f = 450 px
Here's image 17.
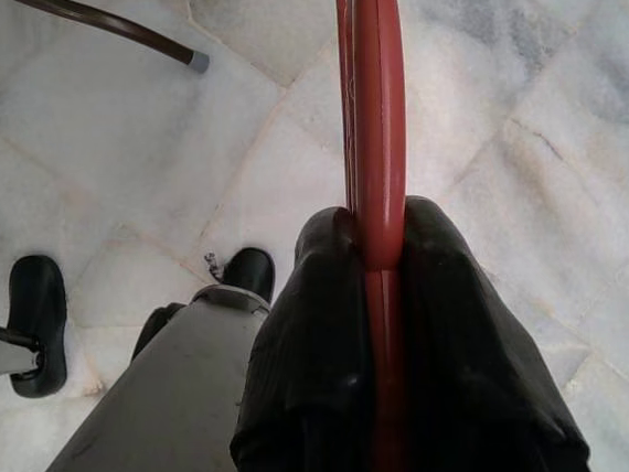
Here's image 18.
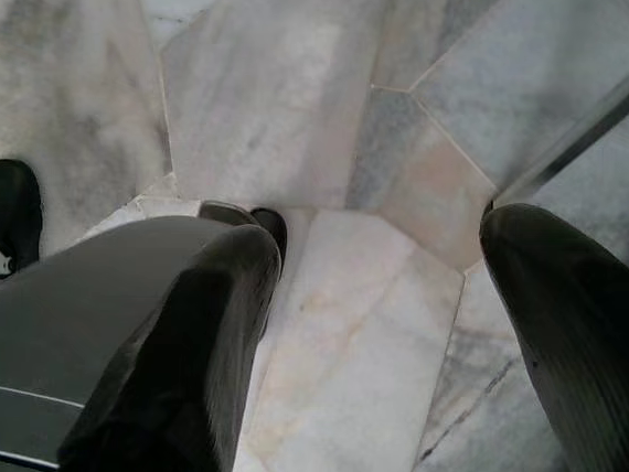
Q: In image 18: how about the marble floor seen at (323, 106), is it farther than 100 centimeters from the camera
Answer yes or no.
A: No
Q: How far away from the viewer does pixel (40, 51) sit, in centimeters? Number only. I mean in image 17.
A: 61.9
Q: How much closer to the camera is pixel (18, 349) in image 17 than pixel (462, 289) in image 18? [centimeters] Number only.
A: 10.0
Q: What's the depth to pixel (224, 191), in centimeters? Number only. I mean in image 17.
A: 63.2
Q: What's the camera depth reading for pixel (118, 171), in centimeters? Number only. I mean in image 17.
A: 62.7
